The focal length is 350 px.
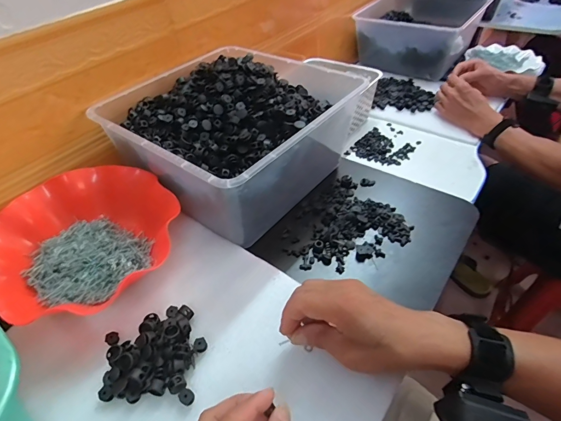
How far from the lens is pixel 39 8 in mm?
1005

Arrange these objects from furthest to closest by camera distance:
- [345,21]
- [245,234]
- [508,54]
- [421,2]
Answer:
[421,2], [508,54], [345,21], [245,234]

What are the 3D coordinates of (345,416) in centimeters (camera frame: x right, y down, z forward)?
(5.9, 18.8, 32.5)

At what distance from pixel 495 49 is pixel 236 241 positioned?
3.692 feet

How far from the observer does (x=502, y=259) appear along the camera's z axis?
143.1 cm

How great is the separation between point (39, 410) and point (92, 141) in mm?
350

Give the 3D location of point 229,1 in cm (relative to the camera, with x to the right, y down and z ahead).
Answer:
(-9.7, -39.1, 65.5)

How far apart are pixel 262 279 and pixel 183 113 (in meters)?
0.276

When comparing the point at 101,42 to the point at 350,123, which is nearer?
the point at 101,42

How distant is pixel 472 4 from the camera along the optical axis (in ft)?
3.925

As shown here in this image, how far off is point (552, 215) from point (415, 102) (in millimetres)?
407

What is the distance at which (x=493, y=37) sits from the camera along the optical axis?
1349mm

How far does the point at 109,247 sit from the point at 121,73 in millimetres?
270

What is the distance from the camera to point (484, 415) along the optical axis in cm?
29.1

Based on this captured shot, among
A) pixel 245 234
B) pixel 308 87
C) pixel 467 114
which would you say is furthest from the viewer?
pixel 467 114

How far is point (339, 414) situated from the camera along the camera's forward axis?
12.87 inches

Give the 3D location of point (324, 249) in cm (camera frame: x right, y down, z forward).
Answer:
(5.7, 5.1, 46.3)

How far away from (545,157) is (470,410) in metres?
0.598

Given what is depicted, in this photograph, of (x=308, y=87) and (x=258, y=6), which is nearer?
(x=308, y=87)

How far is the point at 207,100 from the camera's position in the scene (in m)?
0.527

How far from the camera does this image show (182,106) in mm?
522

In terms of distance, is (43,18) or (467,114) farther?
(43,18)

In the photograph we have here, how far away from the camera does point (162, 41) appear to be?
0.569m
